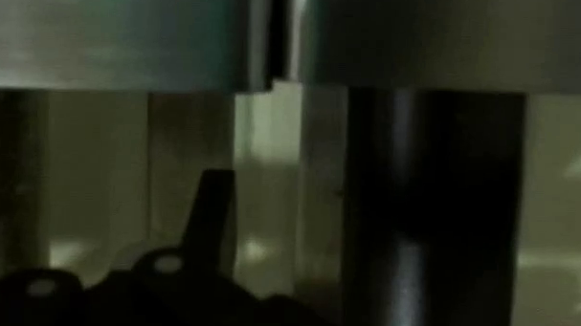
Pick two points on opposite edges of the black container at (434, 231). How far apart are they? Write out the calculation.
True size ≈ 3.8 cm
Edge pixels: (344, 218), (518, 228)
Apparent size = √((518 - 344)² + (228 - 218)²) = 174 px
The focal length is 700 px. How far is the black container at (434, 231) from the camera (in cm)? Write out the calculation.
Distance = focal length × true size / apparent size = 700 × 3.8 / 174 = 15.3 cm
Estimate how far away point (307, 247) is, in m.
0.221
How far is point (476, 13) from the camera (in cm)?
12.6
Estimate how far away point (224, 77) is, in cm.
12.5
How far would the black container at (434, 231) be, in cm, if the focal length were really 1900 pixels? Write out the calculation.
Distance = focal length × true size / apparent size = 1900 × 3.8 / 174 = 41.5 cm
